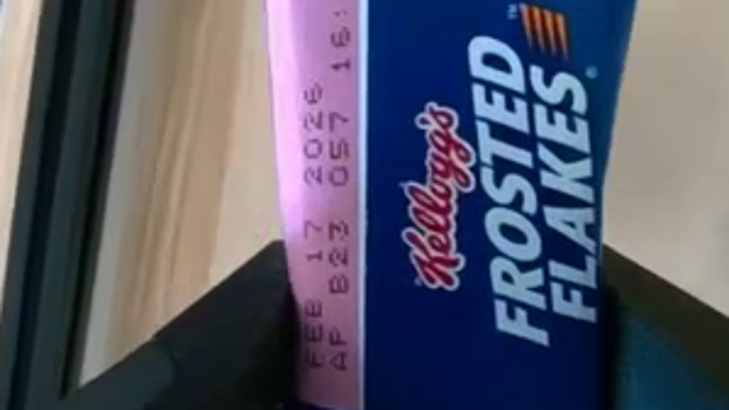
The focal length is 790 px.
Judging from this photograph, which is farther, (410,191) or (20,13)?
(20,13)

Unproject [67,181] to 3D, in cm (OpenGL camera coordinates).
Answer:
(-9.1, 0.7, -24.2)

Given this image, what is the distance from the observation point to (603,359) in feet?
0.295

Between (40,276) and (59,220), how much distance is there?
0.061 ft

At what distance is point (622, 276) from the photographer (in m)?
0.094

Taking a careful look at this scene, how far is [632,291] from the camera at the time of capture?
0.294 feet

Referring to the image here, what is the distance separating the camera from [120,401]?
0.064m

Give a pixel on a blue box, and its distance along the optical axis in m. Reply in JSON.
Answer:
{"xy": [454, 242], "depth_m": 0.085}

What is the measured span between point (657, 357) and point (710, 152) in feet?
0.533

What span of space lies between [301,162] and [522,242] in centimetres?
2.5

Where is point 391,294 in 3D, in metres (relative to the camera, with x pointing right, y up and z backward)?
(0.003, -0.010, -0.087)

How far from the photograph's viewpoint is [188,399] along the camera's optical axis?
0.065 meters

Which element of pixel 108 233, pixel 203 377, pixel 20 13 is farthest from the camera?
pixel 108 233

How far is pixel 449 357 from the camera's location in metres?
0.088

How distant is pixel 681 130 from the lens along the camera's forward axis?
0.223m

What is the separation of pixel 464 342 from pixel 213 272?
174 mm

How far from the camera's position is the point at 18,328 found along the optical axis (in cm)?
24.6

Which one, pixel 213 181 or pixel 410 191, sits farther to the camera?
pixel 213 181
